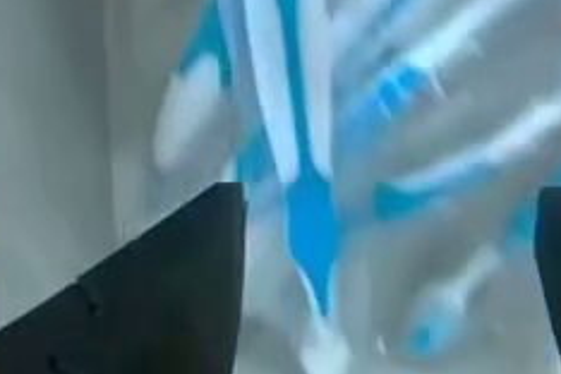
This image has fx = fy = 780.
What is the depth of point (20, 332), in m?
0.06
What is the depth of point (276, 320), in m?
0.20
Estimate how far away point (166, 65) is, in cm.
22.1
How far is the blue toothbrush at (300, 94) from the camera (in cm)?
14.1
